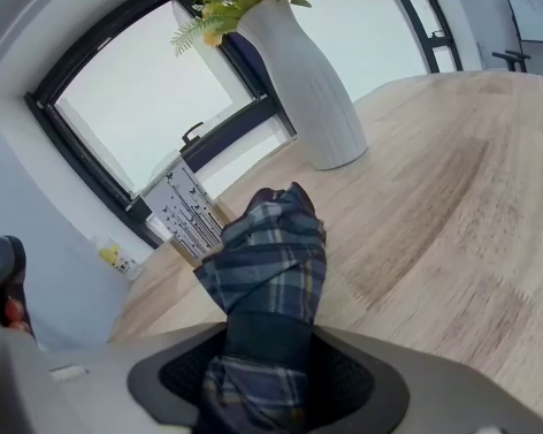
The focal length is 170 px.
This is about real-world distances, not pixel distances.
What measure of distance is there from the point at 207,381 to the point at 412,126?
377mm

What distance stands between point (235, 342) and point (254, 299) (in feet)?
0.076

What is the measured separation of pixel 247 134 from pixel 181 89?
1.235ft

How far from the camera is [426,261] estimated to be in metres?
0.087

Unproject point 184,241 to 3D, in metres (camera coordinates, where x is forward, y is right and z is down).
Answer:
(0.248, -0.134, 0.035)

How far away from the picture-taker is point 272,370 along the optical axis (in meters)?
0.057

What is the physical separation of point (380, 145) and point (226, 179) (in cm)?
72.3

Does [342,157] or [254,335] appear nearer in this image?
[254,335]

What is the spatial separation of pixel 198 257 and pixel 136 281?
366 millimetres

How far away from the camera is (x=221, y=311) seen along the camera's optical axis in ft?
0.513

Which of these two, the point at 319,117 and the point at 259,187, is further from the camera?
the point at 259,187

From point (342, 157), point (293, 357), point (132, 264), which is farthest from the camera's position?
point (132, 264)

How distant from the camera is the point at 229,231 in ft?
0.340

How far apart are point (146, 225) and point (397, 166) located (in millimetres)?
929

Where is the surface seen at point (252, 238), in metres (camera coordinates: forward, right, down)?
(0.094, -0.010, 0.012)

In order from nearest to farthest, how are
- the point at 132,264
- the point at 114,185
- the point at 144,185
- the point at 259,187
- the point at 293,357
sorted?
1. the point at 293,357
2. the point at 259,187
3. the point at 132,264
4. the point at 114,185
5. the point at 144,185

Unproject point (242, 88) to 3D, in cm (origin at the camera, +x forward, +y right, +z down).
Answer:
(74.1, -13.5, -62.0)

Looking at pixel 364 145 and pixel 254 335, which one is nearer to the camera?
pixel 254 335

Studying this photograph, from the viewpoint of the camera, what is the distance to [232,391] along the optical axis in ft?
0.169

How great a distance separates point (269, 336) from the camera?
6.8 cm

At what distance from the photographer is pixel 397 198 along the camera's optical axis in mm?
140

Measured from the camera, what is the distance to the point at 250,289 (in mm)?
80

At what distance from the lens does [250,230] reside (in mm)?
98
